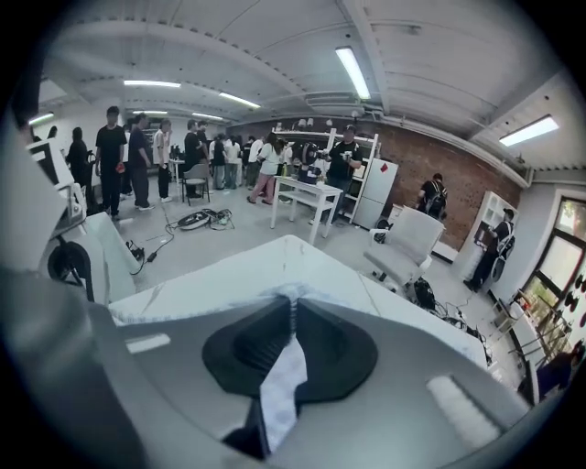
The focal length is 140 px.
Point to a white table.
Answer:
[312, 197]

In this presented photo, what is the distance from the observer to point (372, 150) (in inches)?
92.30

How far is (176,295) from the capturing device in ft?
0.61

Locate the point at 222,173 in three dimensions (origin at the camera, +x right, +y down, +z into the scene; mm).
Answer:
(-2097, -1612, 3489)

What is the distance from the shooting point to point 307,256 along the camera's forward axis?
0.38 metres

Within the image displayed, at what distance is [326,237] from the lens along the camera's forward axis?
86.11 inches

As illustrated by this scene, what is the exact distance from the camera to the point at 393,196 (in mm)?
2885

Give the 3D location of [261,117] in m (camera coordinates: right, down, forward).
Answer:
(-1.340, -4.275, 4.295)

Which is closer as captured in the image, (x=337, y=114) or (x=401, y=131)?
(x=401, y=131)

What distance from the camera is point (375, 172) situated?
2504 mm

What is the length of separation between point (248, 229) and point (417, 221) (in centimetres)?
208.8

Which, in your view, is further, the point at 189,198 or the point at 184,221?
the point at 189,198

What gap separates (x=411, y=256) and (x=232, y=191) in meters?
4.03

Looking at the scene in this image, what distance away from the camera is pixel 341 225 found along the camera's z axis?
281.6 cm

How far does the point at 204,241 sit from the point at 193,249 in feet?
0.62

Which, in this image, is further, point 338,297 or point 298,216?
point 298,216

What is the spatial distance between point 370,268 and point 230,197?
127.66 inches

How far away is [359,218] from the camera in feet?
9.79
